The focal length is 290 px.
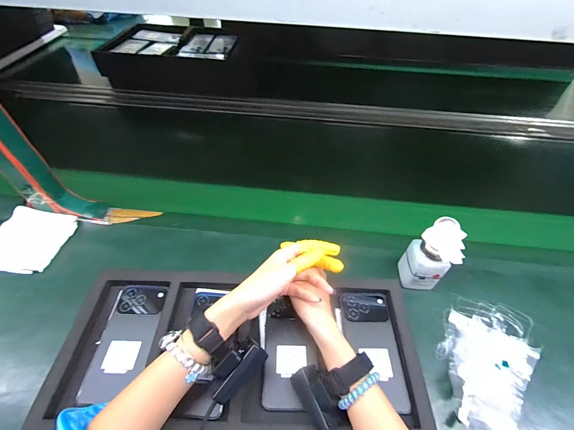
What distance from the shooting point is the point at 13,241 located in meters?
0.501

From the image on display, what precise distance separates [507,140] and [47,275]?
122.5 cm

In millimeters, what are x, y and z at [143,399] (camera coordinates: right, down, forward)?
(-149, 193, 302)

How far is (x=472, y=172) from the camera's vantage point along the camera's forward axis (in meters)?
1.011

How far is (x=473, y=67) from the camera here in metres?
1.451

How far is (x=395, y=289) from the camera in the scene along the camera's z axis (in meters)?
0.470

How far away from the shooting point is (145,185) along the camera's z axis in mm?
618

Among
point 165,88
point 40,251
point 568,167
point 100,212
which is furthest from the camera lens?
point 165,88

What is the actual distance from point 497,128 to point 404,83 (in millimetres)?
789

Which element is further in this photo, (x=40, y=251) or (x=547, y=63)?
(x=547, y=63)

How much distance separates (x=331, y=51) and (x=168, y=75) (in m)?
0.817

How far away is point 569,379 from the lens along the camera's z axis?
431 mm

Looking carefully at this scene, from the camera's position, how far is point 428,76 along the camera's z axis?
1558 mm

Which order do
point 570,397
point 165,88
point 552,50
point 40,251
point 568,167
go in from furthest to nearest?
point 552,50 → point 165,88 → point 568,167 → point 40,251 → point 570,397

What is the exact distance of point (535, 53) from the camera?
129.2cm

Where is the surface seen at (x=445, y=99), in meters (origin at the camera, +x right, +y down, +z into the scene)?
(0.873, -0.636, 1.597)

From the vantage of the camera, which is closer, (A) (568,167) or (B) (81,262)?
(B) (81,262)

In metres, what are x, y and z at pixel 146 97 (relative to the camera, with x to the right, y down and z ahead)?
(-0.499, -0.417, 1.026)

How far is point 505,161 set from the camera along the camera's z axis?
92.8 centimetres

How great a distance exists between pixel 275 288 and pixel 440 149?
986mm

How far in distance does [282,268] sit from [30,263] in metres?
0.444

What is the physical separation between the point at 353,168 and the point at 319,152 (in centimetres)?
15.7

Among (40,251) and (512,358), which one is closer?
(512,358)
